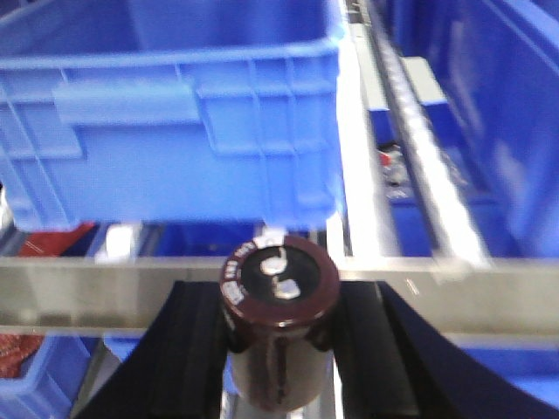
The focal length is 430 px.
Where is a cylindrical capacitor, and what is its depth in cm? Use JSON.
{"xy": [280, 281], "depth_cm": 9.9}
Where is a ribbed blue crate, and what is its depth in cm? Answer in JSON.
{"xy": [148, 109], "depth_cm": 32.2}
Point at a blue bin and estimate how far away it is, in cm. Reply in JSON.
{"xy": [490, 50], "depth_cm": 43.2}
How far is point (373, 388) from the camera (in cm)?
7.7
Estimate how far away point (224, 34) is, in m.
0.707
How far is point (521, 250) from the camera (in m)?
0.387
